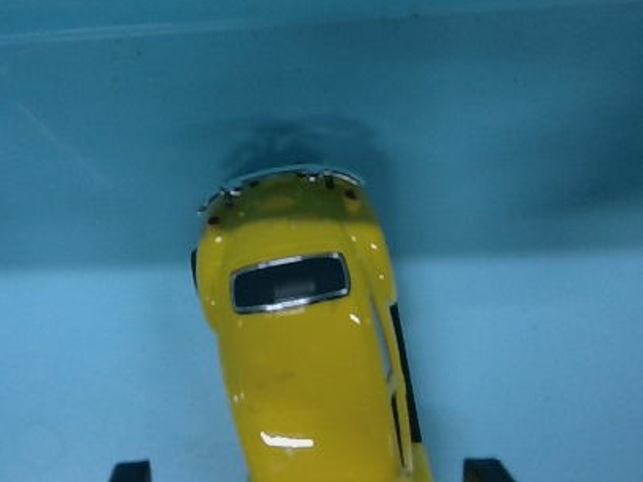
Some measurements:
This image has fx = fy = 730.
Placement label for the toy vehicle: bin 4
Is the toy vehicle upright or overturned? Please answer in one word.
Upright
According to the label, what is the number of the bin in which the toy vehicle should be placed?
Bin 4
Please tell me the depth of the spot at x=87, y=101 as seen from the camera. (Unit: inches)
7.4 inches
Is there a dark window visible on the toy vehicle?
Yes, there is.
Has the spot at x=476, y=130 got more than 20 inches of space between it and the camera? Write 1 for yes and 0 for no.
0
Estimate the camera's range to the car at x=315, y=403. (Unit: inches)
6.4 inches
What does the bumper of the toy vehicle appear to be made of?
The bumper appears to be made of shiny metal or chrome-finished plastic.
